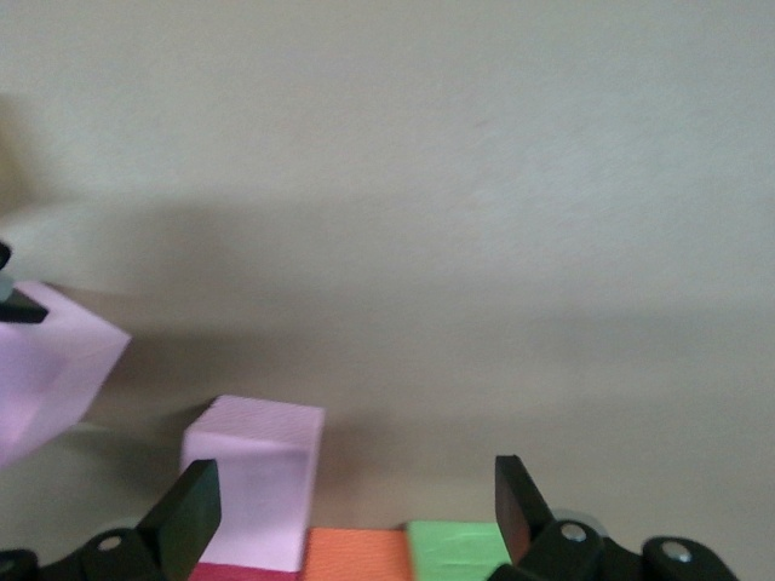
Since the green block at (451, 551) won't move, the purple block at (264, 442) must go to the right in the image to meet it.
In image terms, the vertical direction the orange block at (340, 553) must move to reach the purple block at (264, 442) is up.
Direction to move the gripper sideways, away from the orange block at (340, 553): right.
